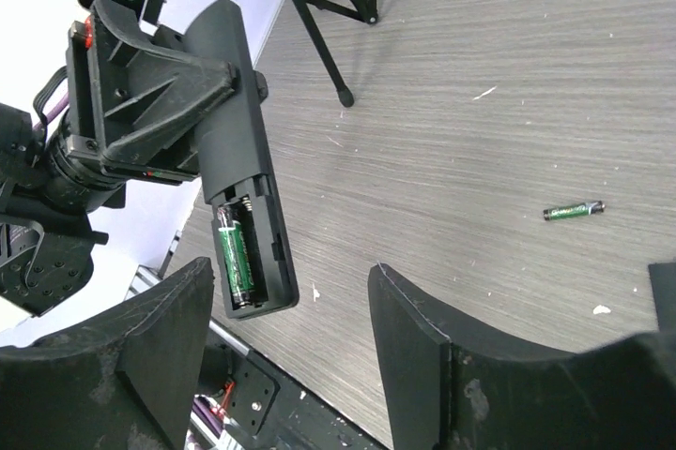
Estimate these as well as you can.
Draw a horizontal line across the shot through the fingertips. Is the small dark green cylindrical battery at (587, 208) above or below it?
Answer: above
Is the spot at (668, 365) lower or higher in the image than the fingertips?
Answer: lower
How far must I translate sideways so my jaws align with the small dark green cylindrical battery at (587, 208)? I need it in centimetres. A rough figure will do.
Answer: right 25 centimetres
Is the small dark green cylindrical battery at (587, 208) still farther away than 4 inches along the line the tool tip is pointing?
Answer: yes
